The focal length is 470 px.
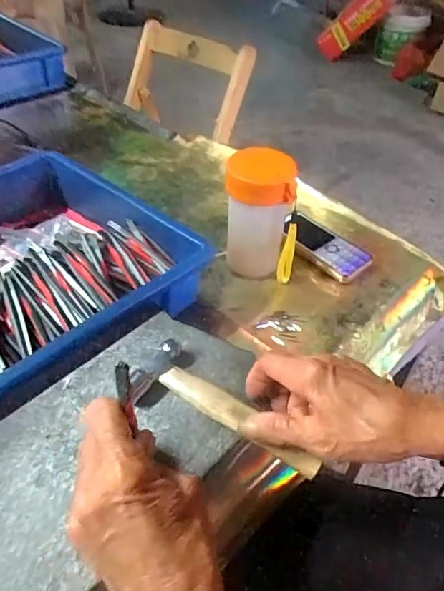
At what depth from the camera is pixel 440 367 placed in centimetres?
118.2

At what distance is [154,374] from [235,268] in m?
0.216

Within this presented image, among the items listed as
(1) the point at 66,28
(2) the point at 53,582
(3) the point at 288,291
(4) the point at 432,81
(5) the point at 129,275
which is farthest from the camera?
(4) the point at 432,81

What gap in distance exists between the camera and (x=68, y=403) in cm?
35.3

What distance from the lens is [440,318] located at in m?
0.547

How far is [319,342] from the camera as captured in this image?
485mm

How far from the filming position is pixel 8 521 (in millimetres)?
289

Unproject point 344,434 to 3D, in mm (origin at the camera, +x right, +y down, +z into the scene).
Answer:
(72, 82, 280)

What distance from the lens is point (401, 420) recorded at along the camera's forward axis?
274 millimetres

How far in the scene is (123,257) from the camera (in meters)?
0.482

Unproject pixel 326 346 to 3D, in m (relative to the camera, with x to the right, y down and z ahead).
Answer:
(0.107, 0.052, 0.481)

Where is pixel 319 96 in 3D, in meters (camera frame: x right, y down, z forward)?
(0.500, -1.020, 2.424)

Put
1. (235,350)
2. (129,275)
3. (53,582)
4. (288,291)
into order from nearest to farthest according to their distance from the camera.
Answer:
(53,582) < (235,350) < (129,275) < (288,291)

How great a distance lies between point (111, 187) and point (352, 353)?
0.319 metres

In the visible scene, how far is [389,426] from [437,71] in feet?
7.814

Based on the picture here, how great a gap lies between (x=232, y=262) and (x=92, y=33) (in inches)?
73.57

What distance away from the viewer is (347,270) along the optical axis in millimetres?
543

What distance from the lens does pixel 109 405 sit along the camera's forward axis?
0.244m

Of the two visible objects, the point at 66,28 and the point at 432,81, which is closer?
the point at 66,28

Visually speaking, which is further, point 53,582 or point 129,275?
point 129,275

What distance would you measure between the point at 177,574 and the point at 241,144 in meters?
1.810

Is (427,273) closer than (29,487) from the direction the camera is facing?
No

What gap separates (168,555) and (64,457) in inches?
5.35
